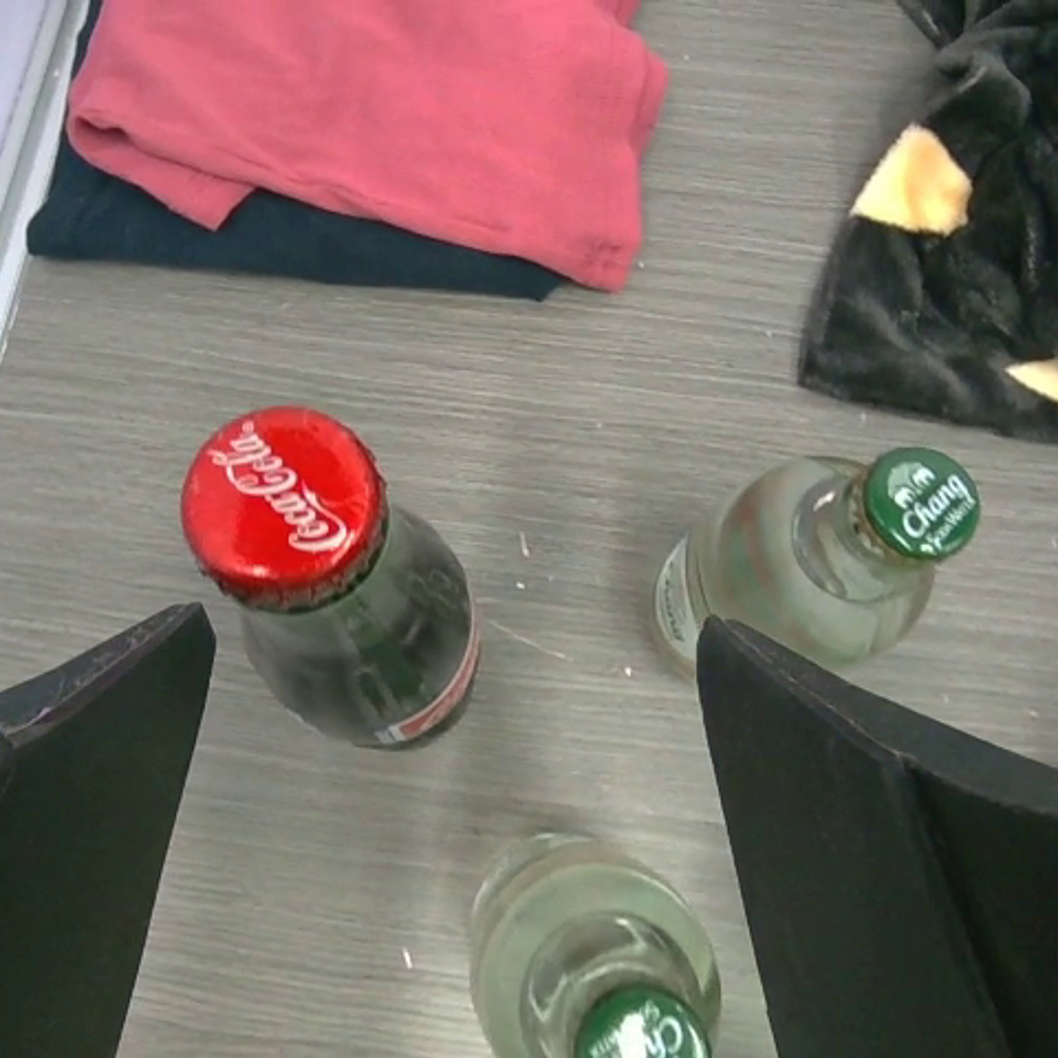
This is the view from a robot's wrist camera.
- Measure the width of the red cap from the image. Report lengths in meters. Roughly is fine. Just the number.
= 0.03
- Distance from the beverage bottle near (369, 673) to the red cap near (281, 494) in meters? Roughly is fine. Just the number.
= 0.06
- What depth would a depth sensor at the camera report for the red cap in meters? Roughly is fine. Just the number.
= 0.11
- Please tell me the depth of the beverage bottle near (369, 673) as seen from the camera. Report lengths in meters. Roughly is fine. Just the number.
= 0.17
